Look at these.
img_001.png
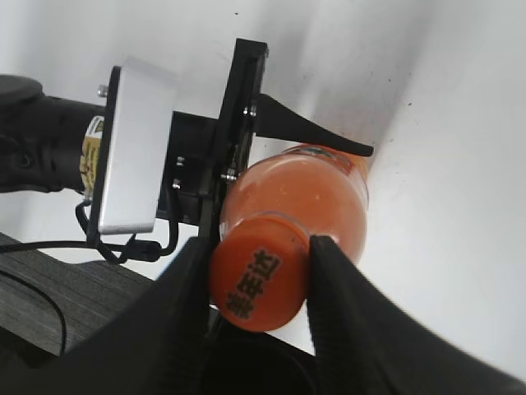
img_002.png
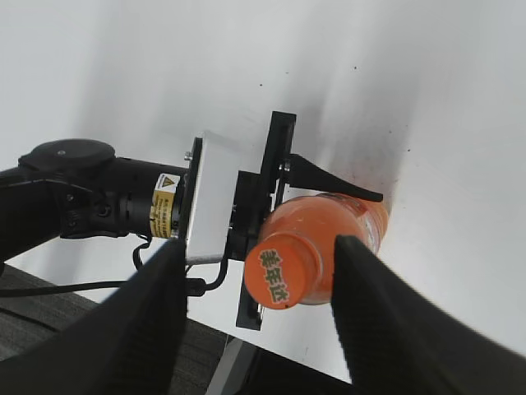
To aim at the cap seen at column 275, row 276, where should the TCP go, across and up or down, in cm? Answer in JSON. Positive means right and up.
{"right_cm": 0.6, "up_cm": -2.9}
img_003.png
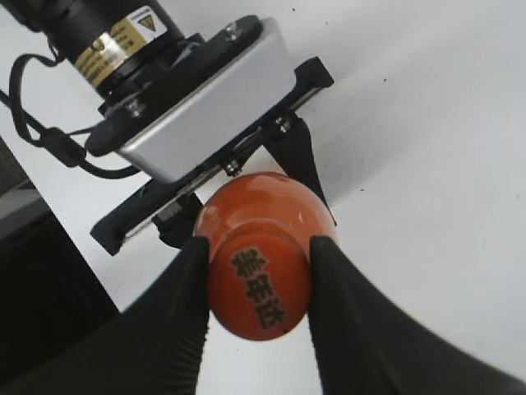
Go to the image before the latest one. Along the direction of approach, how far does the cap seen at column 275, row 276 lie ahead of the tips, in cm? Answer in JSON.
{"result_cm": 3.3}
